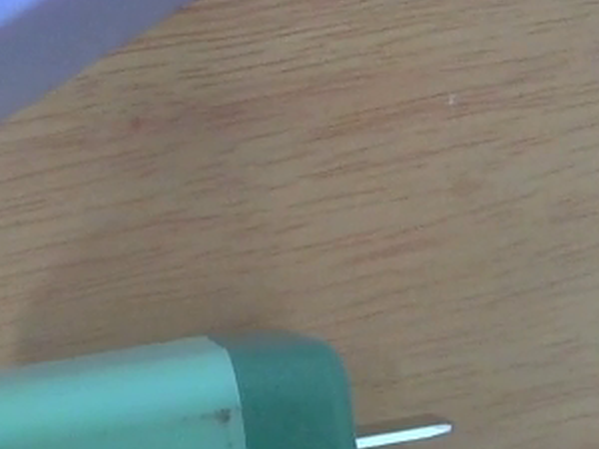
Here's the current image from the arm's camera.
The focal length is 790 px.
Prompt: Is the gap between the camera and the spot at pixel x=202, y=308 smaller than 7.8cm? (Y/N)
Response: N

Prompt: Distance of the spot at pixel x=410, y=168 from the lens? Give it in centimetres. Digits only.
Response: 11.4

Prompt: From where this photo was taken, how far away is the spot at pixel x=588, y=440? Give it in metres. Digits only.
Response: 0.116

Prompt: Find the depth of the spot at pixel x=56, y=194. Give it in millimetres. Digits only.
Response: 108

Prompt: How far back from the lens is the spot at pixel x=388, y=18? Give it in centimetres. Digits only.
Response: 11.4

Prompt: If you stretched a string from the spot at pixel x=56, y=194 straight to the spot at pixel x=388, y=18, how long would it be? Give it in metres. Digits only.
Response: 0.053

